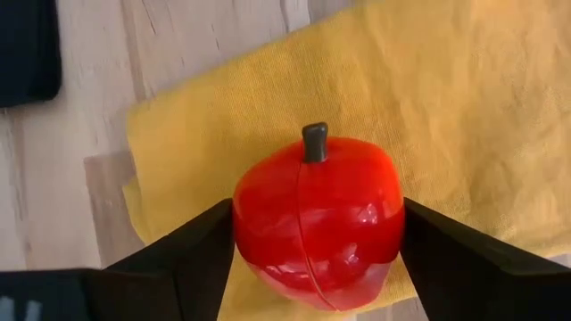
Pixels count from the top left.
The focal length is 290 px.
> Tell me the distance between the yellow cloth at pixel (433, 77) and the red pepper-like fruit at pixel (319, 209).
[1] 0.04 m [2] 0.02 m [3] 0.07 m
[3] 0.07 m
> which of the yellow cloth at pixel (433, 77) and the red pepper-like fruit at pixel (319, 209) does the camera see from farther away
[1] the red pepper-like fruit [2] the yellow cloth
[2] the yellow cloth
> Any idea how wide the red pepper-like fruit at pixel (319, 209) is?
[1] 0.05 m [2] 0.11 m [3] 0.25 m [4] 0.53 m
[1] 0.05 m
